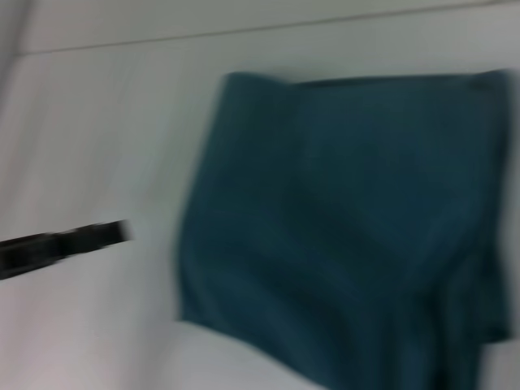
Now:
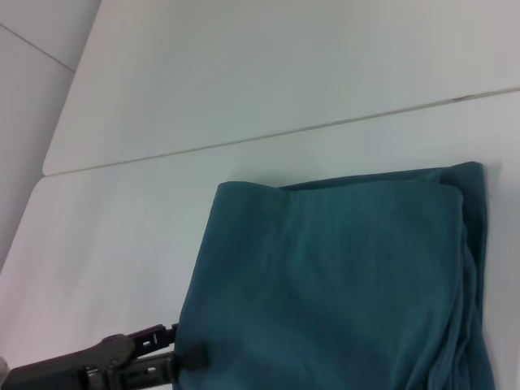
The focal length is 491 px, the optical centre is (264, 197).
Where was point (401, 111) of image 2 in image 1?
[428, 14]
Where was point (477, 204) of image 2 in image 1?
[499, 119]
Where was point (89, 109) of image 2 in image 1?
out of view
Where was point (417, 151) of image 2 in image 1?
[441, 59]
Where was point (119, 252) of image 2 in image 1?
[108, 143]
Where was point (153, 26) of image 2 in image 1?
out of view
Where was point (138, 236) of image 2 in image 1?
[130, 128]
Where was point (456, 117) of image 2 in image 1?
[488, 25]
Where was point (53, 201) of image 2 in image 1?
[36, 84]
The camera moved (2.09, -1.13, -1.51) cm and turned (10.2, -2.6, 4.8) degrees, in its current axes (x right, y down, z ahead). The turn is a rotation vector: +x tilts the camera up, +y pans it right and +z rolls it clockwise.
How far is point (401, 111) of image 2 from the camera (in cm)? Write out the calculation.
Match in image 1: (428, 14)
Lens distortion: small
Without the rotation = (428, 14) rotated by (-10.2, 2.6, -4.8) degrees = (432, 93)
Shift in x = 432 − 401 = 31 px
Pixels from centre = 432 − 264 = 168 px
Depth = (focal length × move right − pixels from centre × move ahead) / shift = (491 × 2.09 − 168 × (-1.51)) / 31 = (1026.19 − (-253.68)) / 31 = 1279.87 / 31 = 41.3 cm
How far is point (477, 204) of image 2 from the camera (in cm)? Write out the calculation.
Match in image 1: (499, 119)
Lens distortion: small
Without the rotation = (499, 119) rotated by (-10.2, 2.6, -4.8) degrees = (519, 186)
Shift in x = 519 − 477 = 42 px
Pixels from centre = 519 − 264 = 255 px
Depth = (focal length × move right − pixels from centre × move ahead) / shift = (491 × 2.09 − 255 × (-1.51)) / 42 = (1026.19 − (-385.05)) / 42 = 1411.24 / 42 = 33.6 cm
